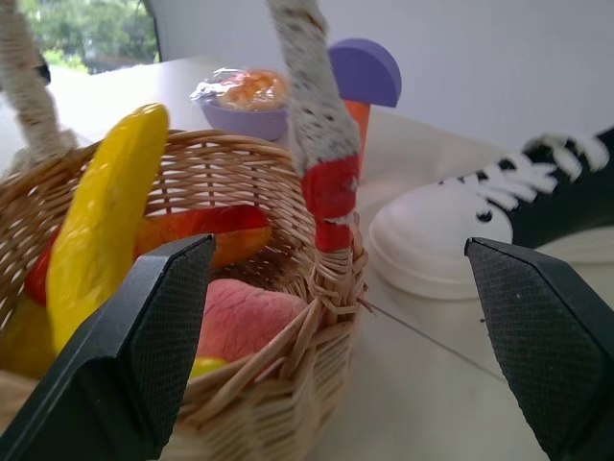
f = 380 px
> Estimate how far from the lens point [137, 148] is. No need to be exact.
I'd say 20 centimetres.
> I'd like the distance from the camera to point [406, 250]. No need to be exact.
27 centimetres.
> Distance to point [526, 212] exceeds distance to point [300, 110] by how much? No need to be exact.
About 16 centimetres.
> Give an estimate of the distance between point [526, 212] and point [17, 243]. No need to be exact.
Close to 32 centimetres.
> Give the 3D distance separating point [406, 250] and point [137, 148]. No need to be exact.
roughly 19 centimetres
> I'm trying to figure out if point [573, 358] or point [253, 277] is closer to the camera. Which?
Point [573, 358], I think.
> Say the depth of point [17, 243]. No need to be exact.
Approximately 20 centimetres.
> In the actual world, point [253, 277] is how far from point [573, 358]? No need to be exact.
The distance is about 22 centimetres.
